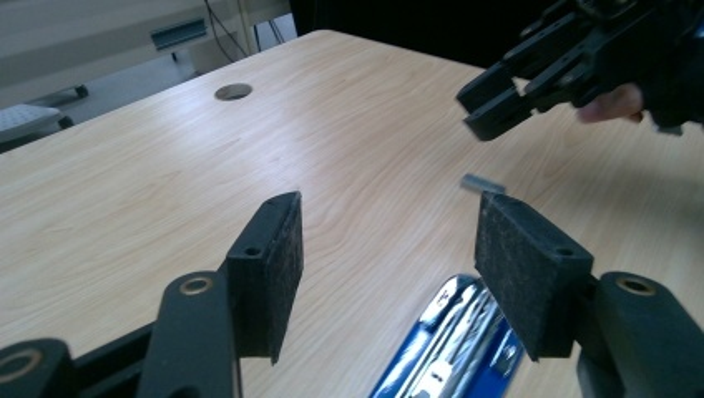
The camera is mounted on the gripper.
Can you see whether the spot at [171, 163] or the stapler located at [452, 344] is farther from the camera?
Probably the spot at [171, 163].
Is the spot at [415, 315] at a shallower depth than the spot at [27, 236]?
Yes
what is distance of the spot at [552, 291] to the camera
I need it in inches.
Somewhere near 3 inches.
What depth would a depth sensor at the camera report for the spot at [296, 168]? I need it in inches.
Around 14 inches.
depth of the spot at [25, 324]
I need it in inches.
Roughly 9 inches from the viewpoint.
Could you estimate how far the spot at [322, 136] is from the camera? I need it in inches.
Around 15 inches.
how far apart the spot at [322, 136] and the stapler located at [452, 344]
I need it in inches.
10 inches
